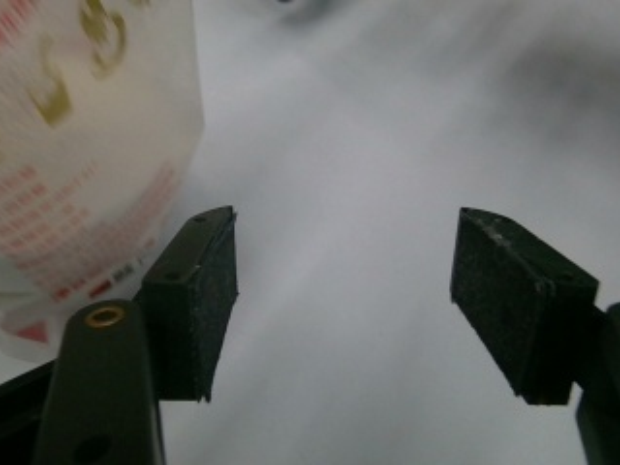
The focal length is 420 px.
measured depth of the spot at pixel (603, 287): 24.7cm
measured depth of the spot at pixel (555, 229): 25.4cm
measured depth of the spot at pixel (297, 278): 20.0cm
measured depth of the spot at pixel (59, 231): 9.8cm
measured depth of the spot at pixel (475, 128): 26.8cm
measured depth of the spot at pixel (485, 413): 19.8cm
